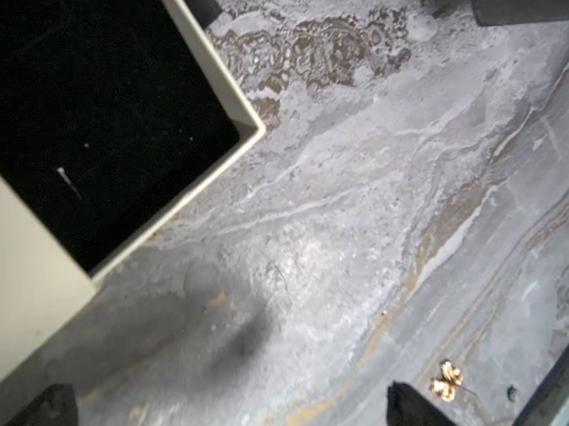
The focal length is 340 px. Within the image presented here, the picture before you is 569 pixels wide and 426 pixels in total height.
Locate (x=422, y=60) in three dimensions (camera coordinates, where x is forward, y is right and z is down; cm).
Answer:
(16.2, 5.9, -6.3)

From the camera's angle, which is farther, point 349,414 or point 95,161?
point 349,414

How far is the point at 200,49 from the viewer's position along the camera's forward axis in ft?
0.304

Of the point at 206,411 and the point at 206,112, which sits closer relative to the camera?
the point at 206,112

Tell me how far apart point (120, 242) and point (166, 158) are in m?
0.026

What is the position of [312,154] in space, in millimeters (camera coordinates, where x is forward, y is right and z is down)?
(139, 10, -22)

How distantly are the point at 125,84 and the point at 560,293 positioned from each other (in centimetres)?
23.5

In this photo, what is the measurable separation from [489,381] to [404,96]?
0.451 ft

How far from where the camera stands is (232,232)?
125 mm

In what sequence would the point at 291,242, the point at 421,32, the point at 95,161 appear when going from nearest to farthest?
1. the point at 95,161
2. the point at 291,242
3. the point at 421,32

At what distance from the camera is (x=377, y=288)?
0.508ft

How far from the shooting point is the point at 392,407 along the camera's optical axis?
0.101 meters

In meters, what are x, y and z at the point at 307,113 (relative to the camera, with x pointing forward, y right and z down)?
(0.138, 0.008, -0.037)

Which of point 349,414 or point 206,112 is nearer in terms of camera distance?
point 206,112

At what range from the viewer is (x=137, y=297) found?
0.363ft

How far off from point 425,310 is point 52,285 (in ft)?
0.500

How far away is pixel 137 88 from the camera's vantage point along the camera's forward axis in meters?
0.090

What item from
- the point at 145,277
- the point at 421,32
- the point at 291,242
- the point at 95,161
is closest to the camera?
the point at 95,161

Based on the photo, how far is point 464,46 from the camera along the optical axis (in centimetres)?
17.4

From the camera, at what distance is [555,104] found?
0.203 meters

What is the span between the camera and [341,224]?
14.6cm

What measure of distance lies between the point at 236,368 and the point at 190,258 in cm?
4.3

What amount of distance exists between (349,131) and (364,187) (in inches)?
0.89
